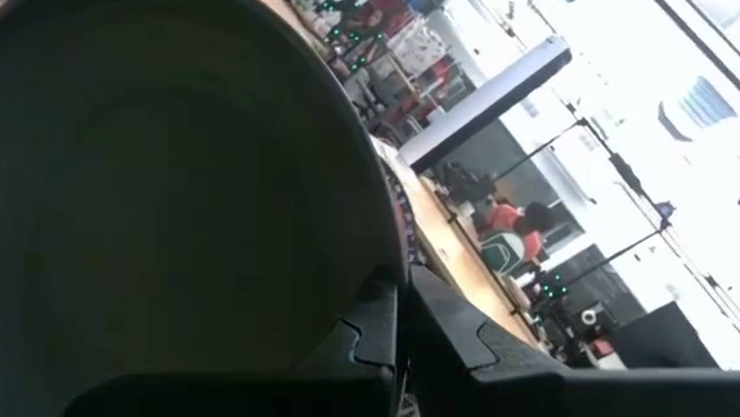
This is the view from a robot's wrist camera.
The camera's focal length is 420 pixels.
Is it the case that the spot at column 442, row 175 is closer to the camera than the spot at column 39, row 397?
Answer:
No
Is it the case that the spot at column 453, row 317 is closer to the camera than the spot at column 222, row 231?
Answer:
Yes
Is it the case that the spot at column 635, row 134 is closer to the camera than the spot at column 1, row 354?
Answer:
No
From where this photo was taken, how far away is the spot at column 110, row 341 in cm? Reply in plain English.
Answer:
Looking through the camera, the spot at column 110, row 341 is about 14.6 centimeters away.
How far is the spot at column 442, row 175 away from the spot at column 222, row 231 in cm? Reply in plain English.
Answer:
As the crow flies, the spot at column 442, row 175 to the spot at column 222, row 231 is 265.3 centimeters.
